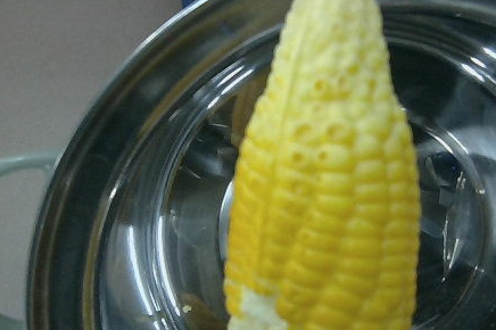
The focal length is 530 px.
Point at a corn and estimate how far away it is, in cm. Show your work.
Pixel: (321, 271)
Edges: (234, 192), (418, 202)
Size in pixels = sqrt((418 - 234)^2 + (202 - 192)^2) = 184 px
Actual size: about 4.0 cm
Distance from the camera = focal length * actual size / size in pixels = 530 * 4.0 / 184 = 11.5 cm
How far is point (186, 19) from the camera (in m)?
0.16
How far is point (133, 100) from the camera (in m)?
0.17
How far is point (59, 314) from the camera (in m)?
0.18
